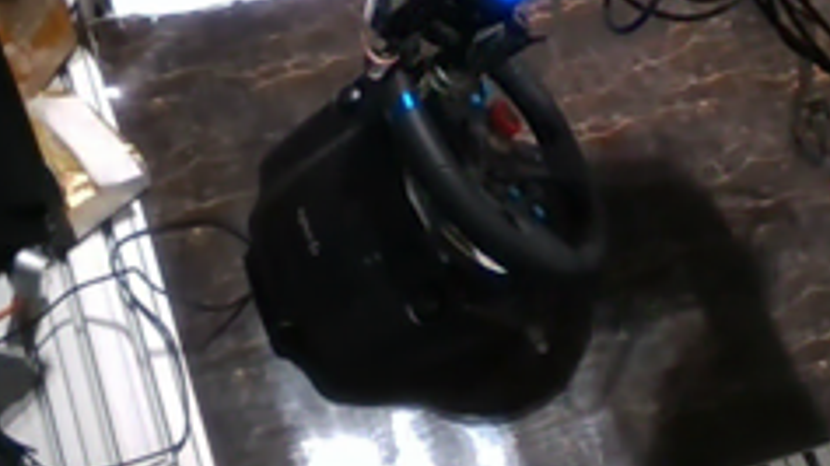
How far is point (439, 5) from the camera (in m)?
1.191
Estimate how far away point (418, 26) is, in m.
1.207
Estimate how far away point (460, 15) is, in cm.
121.1
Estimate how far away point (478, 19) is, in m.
1.204
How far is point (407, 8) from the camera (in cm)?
121.9
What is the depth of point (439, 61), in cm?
125.2
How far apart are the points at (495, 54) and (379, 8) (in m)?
0.101
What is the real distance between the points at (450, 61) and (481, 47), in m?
0.033
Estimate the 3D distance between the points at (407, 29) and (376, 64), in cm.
4.4
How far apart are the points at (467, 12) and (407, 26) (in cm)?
4.7
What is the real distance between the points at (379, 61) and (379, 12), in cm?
4.9
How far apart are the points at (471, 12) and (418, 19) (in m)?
0.040
